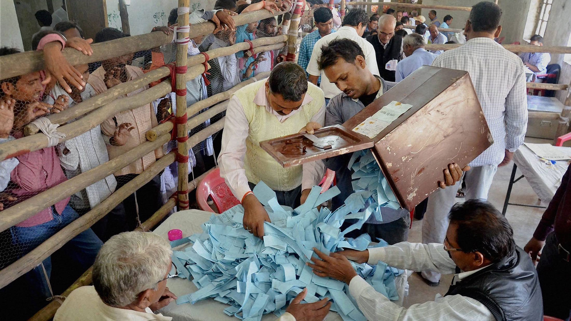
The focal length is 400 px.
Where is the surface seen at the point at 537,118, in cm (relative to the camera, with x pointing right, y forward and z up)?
(390, 620, 65)

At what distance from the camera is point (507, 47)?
5.21 meters

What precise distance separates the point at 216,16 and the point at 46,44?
1.65 meters

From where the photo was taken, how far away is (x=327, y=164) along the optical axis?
2.25m

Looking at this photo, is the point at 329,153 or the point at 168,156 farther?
the point at 168,156

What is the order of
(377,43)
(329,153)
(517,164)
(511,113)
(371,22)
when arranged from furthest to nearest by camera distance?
(371,22) → (377,43) → (517,164) → (511,113) → (329,153)

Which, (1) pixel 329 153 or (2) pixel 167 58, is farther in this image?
(2) pixel 167 58

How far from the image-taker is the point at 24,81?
1.87 m

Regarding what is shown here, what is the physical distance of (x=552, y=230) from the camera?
2602 millimetres

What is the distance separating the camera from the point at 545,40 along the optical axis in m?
9.40

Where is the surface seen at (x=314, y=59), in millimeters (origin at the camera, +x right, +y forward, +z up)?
(329, 4551, 1148)

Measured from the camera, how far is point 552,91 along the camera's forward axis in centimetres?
782

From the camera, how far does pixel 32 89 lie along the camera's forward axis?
1909mm

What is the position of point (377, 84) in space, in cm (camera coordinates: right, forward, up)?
(52, 224, 43)

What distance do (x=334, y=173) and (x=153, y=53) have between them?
1.69 m

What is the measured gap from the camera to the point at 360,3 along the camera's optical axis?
10758mm

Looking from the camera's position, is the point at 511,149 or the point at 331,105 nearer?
the point at 331,105

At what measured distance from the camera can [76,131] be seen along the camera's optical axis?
219 centimetres

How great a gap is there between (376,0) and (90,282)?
1834 cm

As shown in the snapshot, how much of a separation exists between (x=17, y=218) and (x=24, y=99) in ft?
1.88

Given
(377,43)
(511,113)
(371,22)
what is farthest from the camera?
(371,22)

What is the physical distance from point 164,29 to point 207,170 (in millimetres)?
1949

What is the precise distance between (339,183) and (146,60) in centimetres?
163
